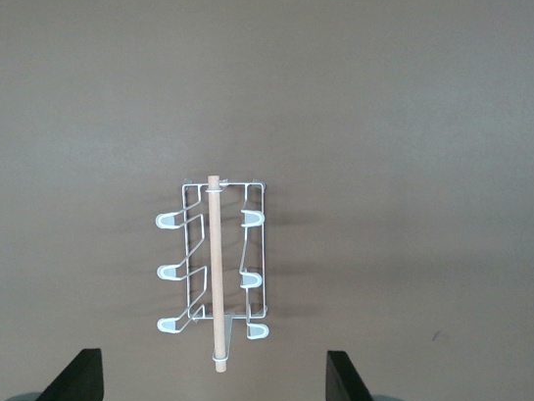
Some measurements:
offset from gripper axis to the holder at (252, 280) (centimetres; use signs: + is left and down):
(-3, 3)
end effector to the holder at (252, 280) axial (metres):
0.32
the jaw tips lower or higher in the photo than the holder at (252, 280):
lower
